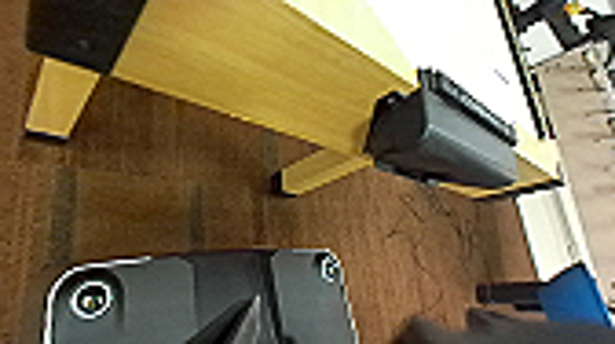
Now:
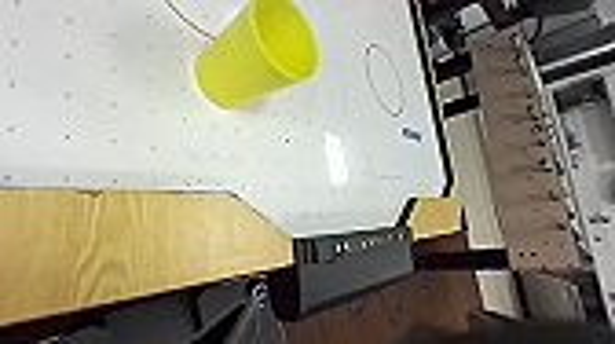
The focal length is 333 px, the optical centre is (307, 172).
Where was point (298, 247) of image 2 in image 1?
[422, 75]
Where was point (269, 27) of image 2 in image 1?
out of view
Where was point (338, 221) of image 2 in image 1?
hidden
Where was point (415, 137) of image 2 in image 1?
[504, 79]
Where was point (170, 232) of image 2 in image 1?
out of view
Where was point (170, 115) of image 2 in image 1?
out of view
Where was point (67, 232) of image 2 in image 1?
out of view
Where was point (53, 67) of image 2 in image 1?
out of view
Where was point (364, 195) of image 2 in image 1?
hidden
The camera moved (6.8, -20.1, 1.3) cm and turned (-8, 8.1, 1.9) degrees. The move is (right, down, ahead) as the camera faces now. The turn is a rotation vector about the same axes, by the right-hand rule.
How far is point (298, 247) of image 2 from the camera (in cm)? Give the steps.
Same point in image 1: (422, 75)
Lens distortion: small
Corrected for the turn = (422, 75) rotated by (8, -8.1, -1.9) degrees = (372, 24)
Disparity in y = 24 - 247 = -223 px
Pixels from centre = 24 - 172 = -148 px
Depth = (focal length · move down - pixels from centre · move ahead) / disparity = (333 · (-20.1) - (-148) · 1.3) / (-223) = (-6693.3 - (-192.4)) / (-223) = -6500.9 / (-223) = 29.2 cm
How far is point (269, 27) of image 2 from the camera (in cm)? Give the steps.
Same point in image 1: out of view, so can't triangulate
Estimated depth ≈ 27.9 cm
